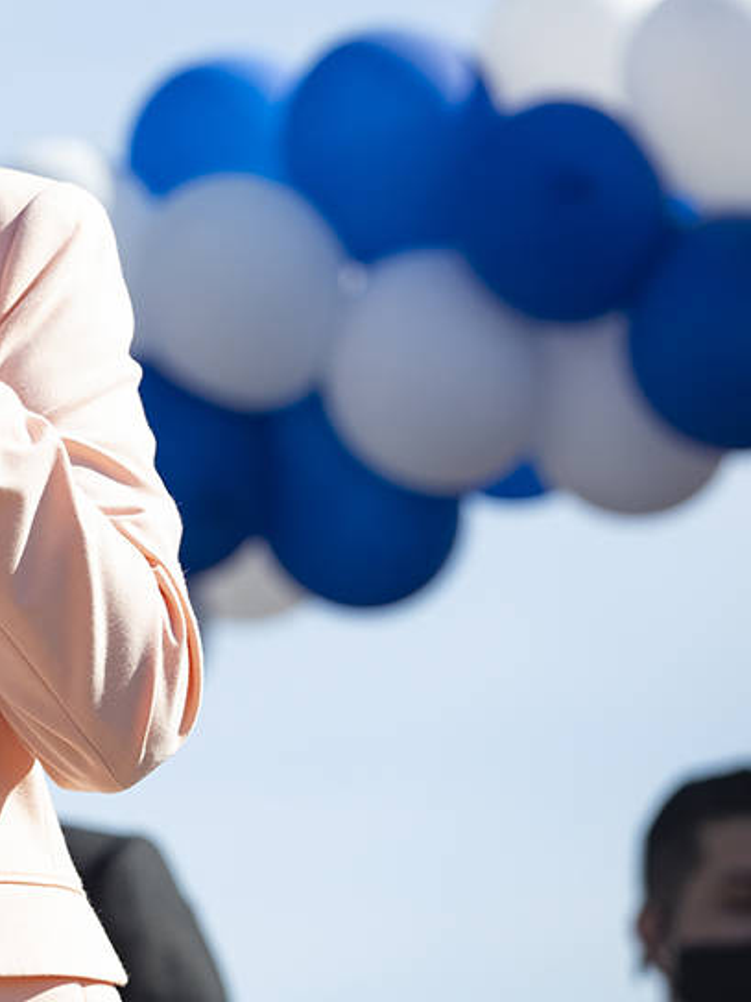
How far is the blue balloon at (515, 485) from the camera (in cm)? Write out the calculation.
Edge pixels: (487, 498), (535, 467)
Actual span: about 13.2 cm
Span in pixels = sqrt((535 - 487)^2 + (498 - 467)^2) = 57 px
Focal length: about 5040 px
Distance = focal length * actual span / span in pixels = 5040 * 13.2 / 57 = 1167.2 cm
